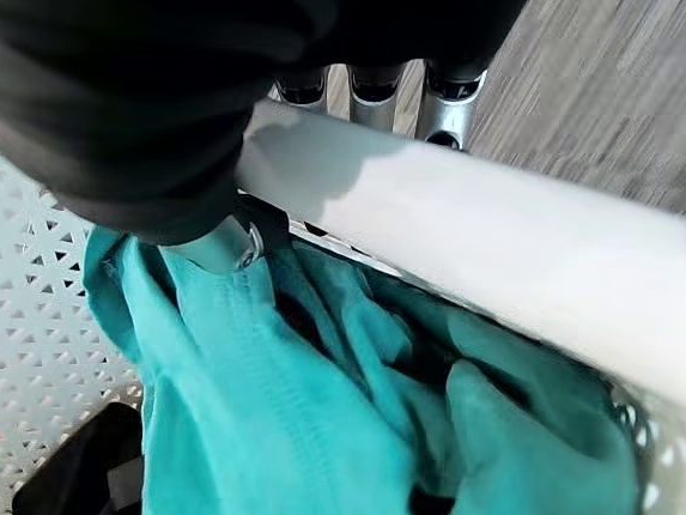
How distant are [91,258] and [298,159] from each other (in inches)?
4.04

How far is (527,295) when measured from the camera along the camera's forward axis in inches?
3.25

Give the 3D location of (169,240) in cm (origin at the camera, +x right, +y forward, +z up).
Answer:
(-3.9, 8.3, 0.4)

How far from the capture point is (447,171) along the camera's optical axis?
9.0cm

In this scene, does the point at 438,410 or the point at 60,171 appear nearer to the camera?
the point at 60,171

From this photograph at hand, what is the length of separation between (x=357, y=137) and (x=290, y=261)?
0.045 m

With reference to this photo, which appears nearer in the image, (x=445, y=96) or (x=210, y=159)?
(x=210, y=159)

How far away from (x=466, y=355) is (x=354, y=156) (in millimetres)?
68

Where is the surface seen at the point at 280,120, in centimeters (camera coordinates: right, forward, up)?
(-1.7, 10.4, 3.8)

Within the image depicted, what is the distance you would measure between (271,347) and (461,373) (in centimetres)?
5.5

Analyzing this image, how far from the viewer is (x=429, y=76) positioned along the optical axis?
0.355 feet

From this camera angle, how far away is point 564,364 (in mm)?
106

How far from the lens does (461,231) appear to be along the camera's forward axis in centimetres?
8.7

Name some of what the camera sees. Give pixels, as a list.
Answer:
- teal cloth [263,404]

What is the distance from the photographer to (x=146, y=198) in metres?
0.068

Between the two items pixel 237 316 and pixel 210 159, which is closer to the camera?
pixel 210 159

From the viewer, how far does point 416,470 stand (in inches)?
4.12

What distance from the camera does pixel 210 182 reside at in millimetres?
78
